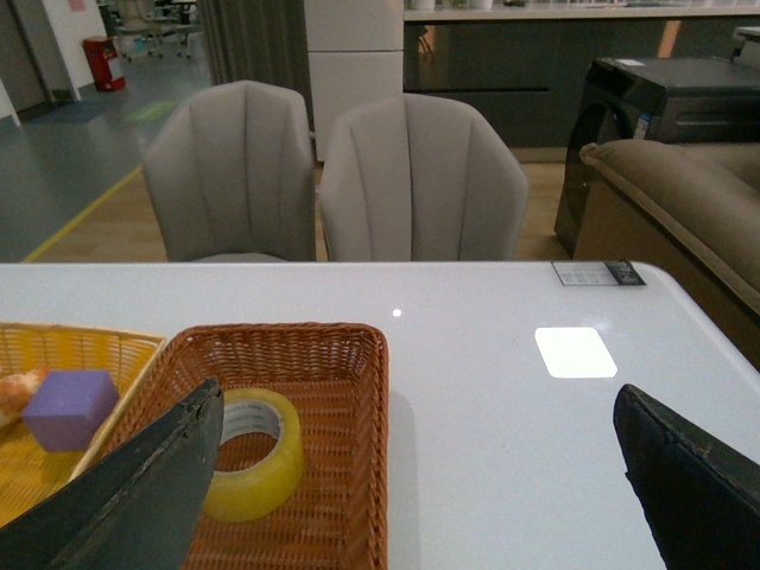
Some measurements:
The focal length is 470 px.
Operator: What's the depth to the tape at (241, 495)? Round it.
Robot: 39cm
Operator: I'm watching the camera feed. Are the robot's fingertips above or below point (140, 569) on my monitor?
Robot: above
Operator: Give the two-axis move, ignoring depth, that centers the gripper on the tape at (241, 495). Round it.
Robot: 12cm to the left; 27cm down
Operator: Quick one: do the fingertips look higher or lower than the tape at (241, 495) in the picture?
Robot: higher
